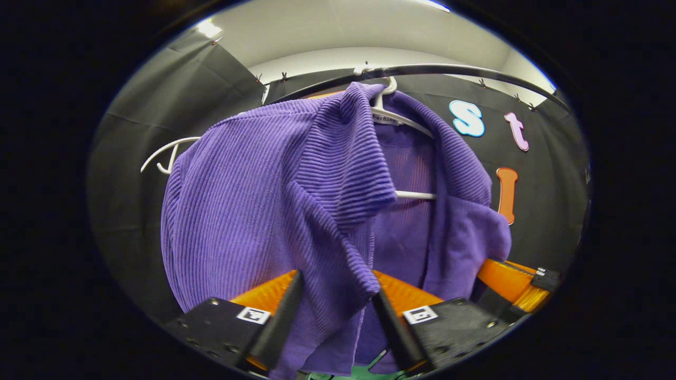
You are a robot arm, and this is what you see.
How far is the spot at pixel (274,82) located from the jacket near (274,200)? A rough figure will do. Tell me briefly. About 122 centimetres apart.
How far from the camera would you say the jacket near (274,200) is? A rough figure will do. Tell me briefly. 11 centimetres or so.
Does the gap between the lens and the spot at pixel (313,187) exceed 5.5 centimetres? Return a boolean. true
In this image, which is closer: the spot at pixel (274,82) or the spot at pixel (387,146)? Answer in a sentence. The spot at pixel (387,146) is closest.
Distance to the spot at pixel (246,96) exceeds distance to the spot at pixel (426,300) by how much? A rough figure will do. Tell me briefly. Roughly 64 centimetres farther from the camera.
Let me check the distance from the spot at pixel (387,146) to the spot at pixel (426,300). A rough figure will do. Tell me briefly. Estimated: 17 centimetres.
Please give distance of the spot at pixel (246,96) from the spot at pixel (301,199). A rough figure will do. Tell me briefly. Close to 98 centimetres.
